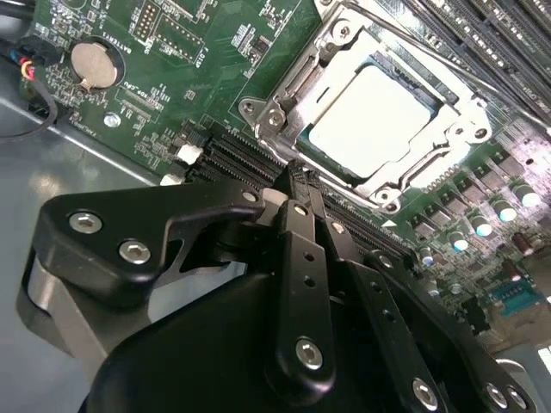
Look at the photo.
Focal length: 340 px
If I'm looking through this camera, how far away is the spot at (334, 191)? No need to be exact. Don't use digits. One hundred eighty-five millimetres
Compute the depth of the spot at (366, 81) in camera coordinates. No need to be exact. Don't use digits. One hundred forty-one millimetres
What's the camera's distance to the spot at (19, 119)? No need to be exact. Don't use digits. One hundred sixty millimetres
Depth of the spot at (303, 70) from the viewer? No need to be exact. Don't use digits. One hundred forty-two millimetres
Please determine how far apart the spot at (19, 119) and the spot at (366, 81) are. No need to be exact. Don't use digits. One hundred sixty millimetres
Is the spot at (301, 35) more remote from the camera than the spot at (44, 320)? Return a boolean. True
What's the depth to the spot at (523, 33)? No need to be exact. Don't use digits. One hundred thirty-one millimetres
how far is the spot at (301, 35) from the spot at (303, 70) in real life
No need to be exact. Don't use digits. Fourteen millimetres
